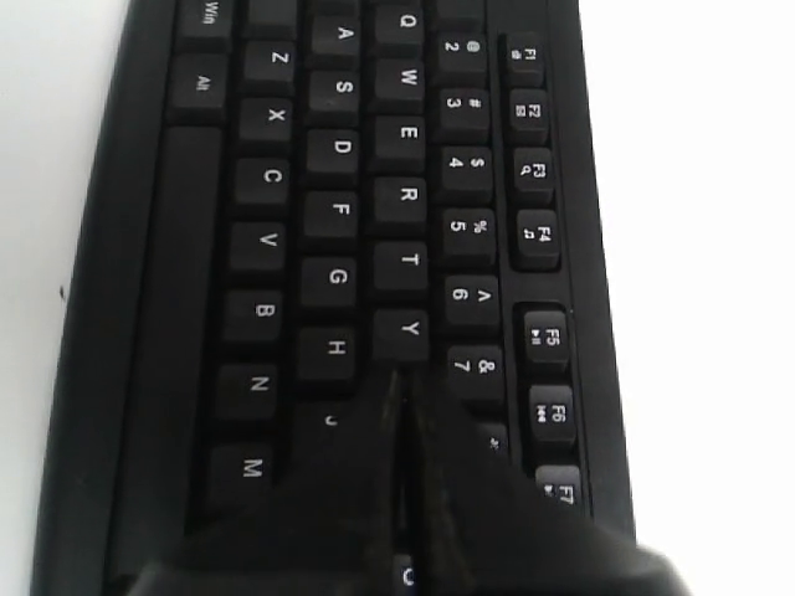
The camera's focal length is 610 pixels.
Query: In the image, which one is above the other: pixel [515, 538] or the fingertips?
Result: The fingertips
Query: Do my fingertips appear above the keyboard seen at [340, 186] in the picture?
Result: No
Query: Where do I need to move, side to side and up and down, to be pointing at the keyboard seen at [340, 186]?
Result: Left: 1.7 centimeters, up: 3.6 centimeters
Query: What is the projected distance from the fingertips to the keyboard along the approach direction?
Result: 7.0 centimeters
